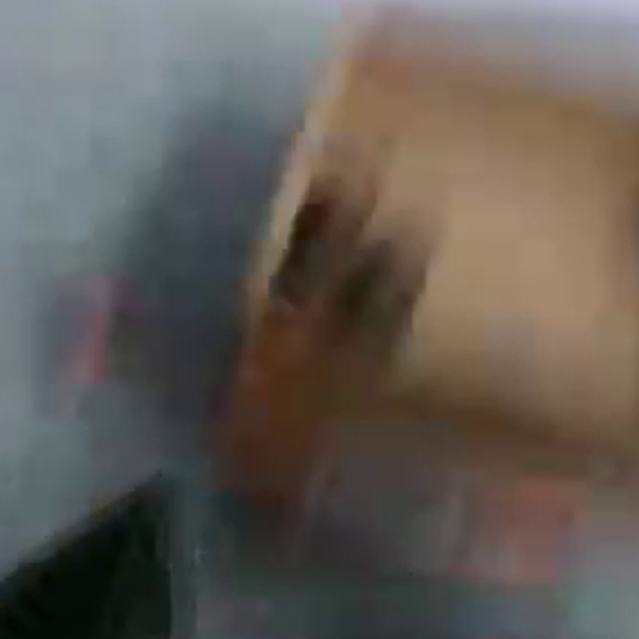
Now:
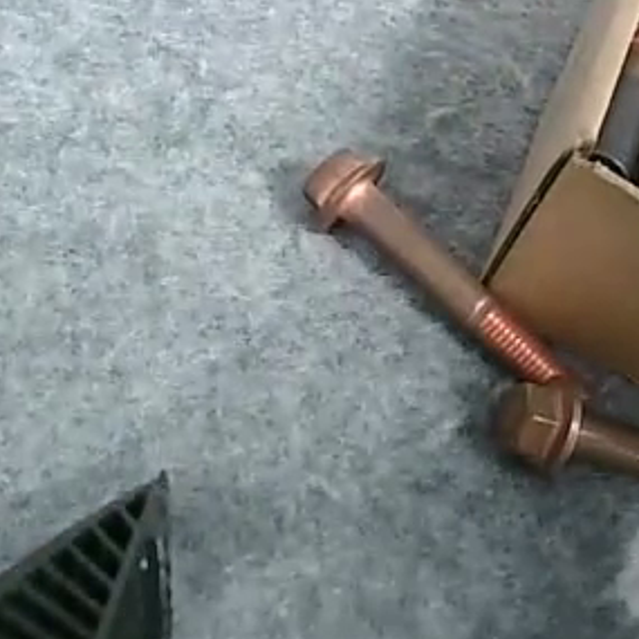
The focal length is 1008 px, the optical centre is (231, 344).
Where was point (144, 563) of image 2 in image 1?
on the gripper
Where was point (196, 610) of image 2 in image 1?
out of view
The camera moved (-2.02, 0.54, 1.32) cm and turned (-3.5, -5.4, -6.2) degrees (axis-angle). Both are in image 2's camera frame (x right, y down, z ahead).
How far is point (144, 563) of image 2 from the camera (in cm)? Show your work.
Match in image 1: it moves with the camera, so can't triangulate
Estimated depth: about 12.2 cm
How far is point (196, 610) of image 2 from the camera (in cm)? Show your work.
Match in image 1: out of view, so can't triangulate
Estimated depth: about 16.8 cm
